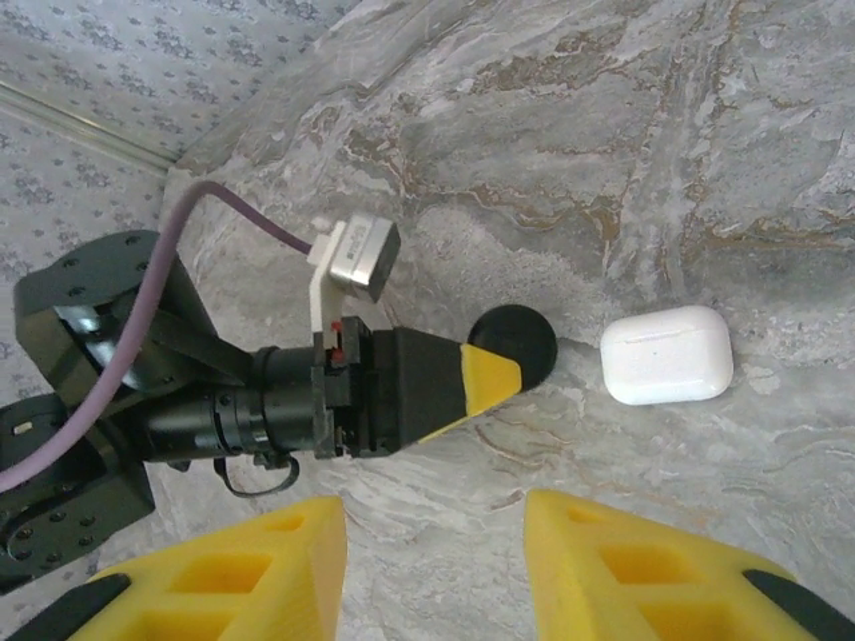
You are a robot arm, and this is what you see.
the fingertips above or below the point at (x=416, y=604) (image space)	above
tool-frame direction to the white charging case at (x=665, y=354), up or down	down
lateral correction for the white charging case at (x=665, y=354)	right
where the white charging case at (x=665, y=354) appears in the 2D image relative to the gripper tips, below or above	above
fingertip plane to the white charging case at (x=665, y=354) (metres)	0.14
